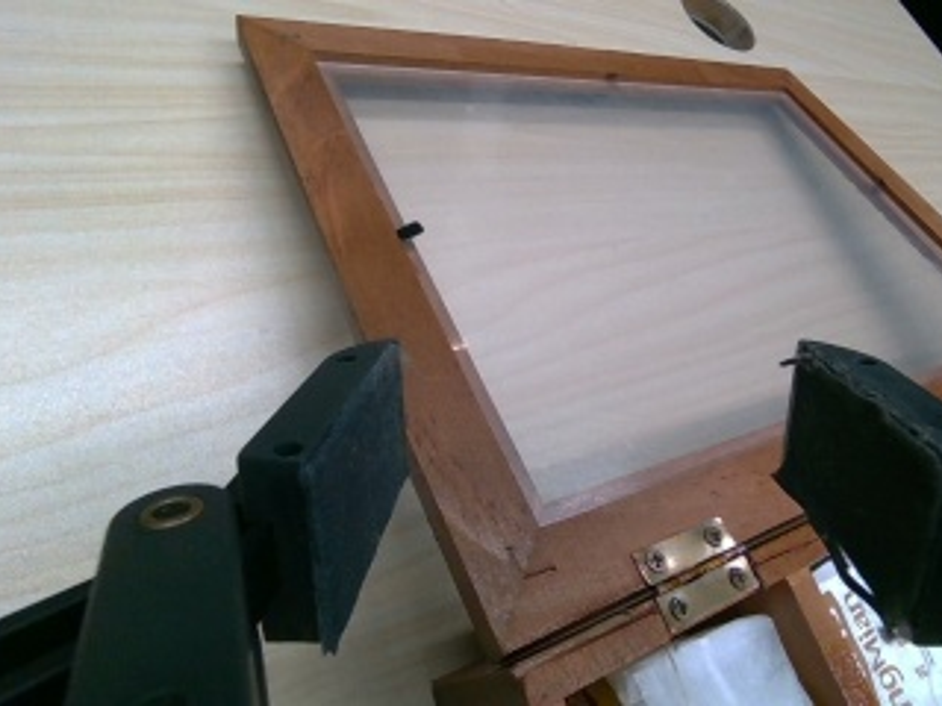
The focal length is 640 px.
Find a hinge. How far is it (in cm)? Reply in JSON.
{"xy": [699, 572], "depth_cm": 12.4}
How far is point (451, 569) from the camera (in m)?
0.12
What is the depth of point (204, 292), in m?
0.16
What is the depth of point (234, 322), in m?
0.16
